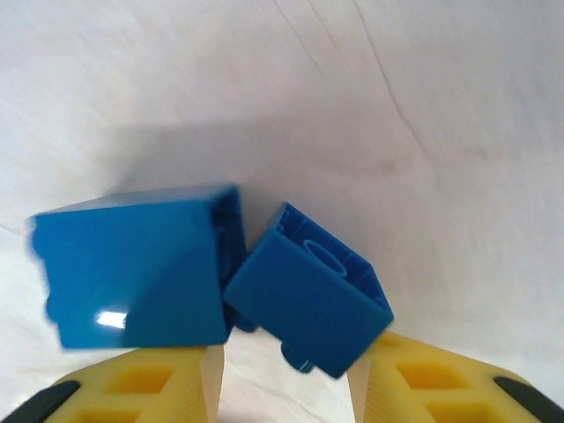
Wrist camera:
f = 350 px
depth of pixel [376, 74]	9 cm.
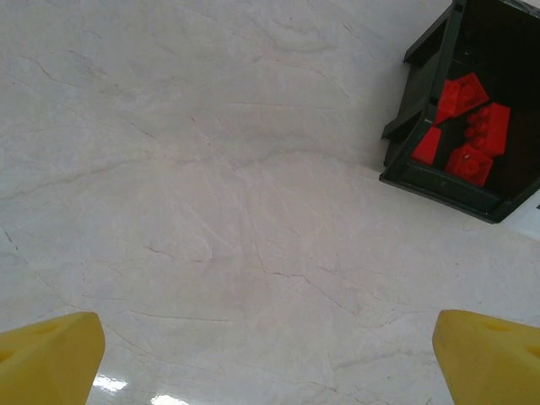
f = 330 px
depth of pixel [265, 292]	29 cm.
